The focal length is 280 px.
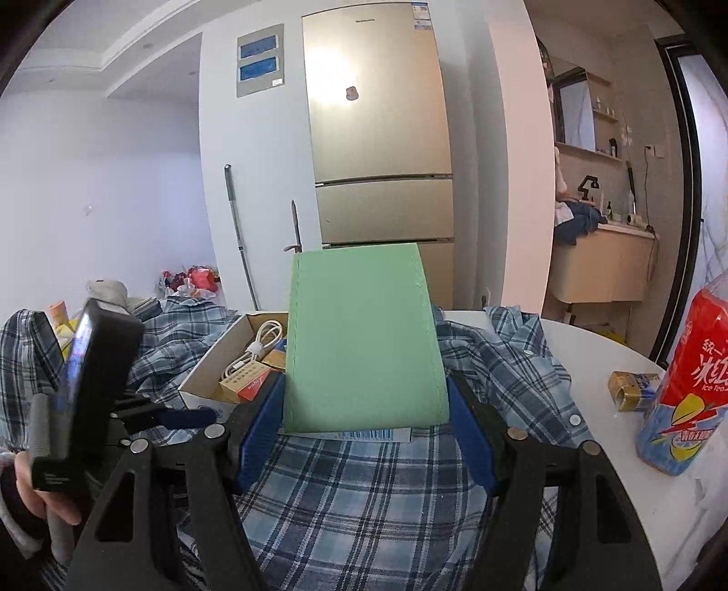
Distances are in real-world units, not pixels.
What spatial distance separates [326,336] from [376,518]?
147 millimetres

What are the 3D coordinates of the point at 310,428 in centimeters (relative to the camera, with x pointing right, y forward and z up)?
(-2.1, 10.4, -5.1)

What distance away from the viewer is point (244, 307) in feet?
6.119

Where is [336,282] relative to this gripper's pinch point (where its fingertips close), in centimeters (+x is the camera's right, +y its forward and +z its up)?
(-1.4, 1.0, 4.7)

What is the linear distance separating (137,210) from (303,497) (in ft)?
10.260

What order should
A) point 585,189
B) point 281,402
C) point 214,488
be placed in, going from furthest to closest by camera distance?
point 585,189, point 281,402, point 214,488

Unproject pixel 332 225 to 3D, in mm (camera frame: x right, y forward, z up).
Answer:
(-118, 1055, 303)

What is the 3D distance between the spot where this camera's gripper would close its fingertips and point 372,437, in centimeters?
12.8

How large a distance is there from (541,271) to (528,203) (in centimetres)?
31.9

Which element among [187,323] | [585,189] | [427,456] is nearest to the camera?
[427,456]

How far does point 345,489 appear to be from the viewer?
0.608 ft

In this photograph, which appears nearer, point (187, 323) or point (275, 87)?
point (187, 323)

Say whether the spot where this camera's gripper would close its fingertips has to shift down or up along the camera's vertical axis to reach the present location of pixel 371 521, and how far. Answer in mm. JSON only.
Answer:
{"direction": "down", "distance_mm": 120}

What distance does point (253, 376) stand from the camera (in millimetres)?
288

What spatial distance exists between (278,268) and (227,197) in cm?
58.6

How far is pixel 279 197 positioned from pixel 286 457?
156.9 cm

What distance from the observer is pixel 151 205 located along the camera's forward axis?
87.18 inches

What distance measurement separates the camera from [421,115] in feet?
2.735

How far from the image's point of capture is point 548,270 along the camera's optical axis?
3.547 ft

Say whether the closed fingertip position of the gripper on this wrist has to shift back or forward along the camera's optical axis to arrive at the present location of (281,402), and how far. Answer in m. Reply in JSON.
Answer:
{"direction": "back", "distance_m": 0.025}

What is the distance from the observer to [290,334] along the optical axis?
0.126m

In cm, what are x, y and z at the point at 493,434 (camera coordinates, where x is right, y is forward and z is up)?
(3.9, 7.1, -3.9)

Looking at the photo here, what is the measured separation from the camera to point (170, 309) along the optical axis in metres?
0.464

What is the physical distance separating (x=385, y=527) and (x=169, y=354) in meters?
0.371

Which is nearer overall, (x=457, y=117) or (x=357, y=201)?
(x=357, y=201)

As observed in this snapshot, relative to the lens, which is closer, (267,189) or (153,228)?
(267,189)

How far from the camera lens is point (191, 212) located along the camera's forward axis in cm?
281.0
